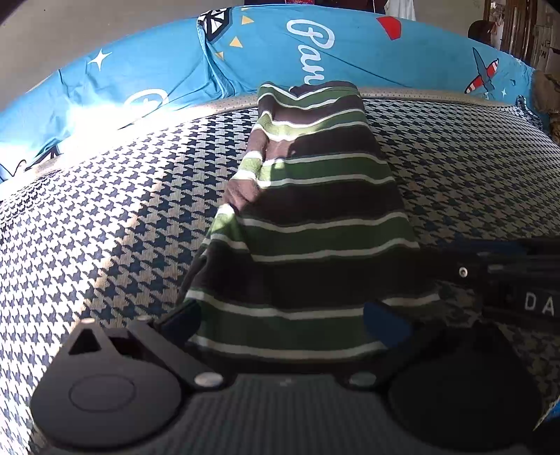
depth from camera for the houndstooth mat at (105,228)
229 mm
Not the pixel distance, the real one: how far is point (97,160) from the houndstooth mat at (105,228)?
164 mm
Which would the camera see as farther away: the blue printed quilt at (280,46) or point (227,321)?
the blue printed quilt at (280,46)
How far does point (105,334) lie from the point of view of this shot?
80 mm
